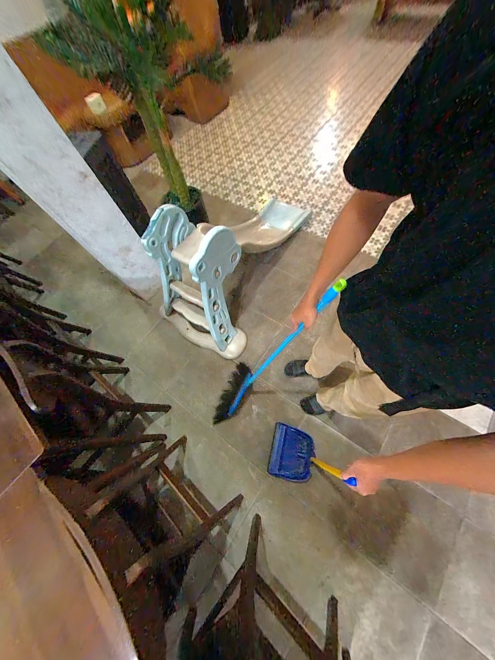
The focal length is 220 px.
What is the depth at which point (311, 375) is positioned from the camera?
4.210 ft

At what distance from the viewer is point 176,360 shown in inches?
57.32

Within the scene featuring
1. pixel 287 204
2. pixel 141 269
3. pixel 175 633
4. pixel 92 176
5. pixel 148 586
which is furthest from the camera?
pixel 287 204

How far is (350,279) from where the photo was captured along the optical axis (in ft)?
1.662

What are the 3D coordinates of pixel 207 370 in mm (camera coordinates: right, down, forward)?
(-251, 258, 1393)

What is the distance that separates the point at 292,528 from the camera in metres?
1.036

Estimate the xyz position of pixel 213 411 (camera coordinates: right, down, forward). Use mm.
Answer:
(-204, 489, 1311)

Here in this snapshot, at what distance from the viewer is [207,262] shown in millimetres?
1032

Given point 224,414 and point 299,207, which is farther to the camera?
point 299,207

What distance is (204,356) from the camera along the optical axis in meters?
1.447

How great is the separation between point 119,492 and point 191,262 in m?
1.093

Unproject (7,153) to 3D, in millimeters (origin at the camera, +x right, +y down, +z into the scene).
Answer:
(-902, -663, 823)

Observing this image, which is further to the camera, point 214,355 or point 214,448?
point 214,355

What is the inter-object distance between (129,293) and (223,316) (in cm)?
91.0

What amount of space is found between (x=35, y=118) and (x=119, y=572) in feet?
5.583

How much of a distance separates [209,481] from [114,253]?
1.399 m

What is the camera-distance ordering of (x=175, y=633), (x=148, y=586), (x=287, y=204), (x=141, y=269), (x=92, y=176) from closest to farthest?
(x=175, y=633) < (x=148, y=586) < (x=92, y=176) < (x=141, y=269) < (x=287, y=204)

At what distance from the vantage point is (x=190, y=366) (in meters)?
1.411

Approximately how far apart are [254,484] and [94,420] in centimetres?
87.4

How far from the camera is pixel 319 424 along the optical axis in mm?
1209

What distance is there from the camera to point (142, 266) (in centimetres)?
149.1

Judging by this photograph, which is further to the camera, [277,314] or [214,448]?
[277,314]

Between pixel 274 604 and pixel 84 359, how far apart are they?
4.665 feet
